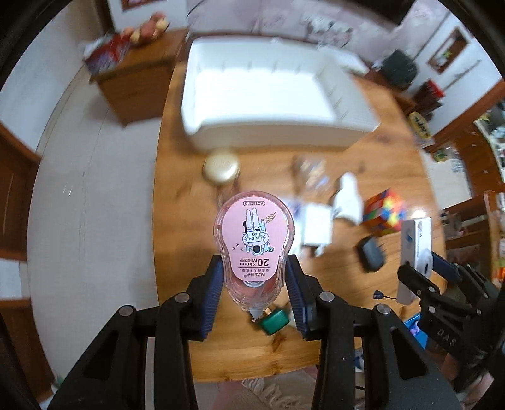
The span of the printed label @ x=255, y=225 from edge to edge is 3.3 cm.
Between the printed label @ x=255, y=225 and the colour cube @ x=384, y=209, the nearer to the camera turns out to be the printed label.
